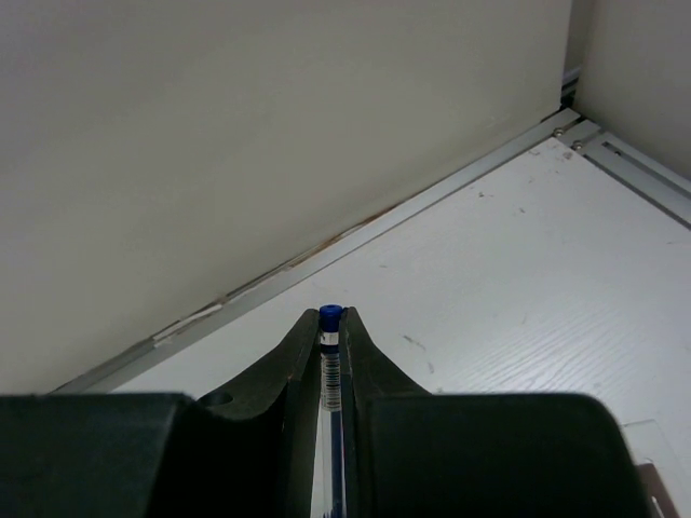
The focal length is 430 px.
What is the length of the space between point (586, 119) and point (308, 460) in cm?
54.6

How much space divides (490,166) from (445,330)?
0.690 feet

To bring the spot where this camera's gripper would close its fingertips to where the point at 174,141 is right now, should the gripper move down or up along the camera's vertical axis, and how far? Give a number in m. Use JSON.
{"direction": "up", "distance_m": 0.115}

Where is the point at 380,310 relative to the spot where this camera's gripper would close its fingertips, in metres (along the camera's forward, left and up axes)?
(0.254, -0.036, -0.026)

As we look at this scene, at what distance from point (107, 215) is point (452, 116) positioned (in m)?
0.344

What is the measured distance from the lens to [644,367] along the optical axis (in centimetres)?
31.8

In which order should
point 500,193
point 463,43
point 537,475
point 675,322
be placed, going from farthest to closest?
point 500,193
point 463,43
point 675,322
point 537,475

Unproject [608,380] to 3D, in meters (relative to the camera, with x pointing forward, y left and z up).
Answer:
(0.319, -0.197, -0.089)

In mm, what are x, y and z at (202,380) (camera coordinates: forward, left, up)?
(410, 140, -114)

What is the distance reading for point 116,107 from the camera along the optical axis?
304 millimetres

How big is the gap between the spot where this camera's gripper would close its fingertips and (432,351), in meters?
0.238

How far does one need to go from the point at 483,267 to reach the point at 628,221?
0.138 metres

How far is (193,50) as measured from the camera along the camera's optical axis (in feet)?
0.991

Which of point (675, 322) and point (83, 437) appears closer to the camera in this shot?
point (83, 437)

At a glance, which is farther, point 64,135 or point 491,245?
point 491,245

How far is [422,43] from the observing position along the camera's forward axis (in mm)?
376

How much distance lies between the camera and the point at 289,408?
6.6 cm

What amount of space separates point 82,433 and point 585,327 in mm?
381

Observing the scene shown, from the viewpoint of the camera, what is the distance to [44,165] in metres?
0.308

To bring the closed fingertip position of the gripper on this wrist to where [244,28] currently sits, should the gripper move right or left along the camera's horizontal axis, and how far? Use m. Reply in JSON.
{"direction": "left", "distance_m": 0.070}

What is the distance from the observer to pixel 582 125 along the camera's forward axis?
1.597ft

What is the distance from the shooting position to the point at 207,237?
1.352ft

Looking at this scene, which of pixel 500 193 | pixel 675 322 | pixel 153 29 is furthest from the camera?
pixel 500 193

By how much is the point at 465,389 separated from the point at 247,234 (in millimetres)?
251

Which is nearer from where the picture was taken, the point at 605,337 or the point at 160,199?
the point at 605,337

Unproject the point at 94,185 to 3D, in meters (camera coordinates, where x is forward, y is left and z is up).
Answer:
(0.333, 0.199, 0.061)

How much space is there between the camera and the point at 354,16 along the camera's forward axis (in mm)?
335
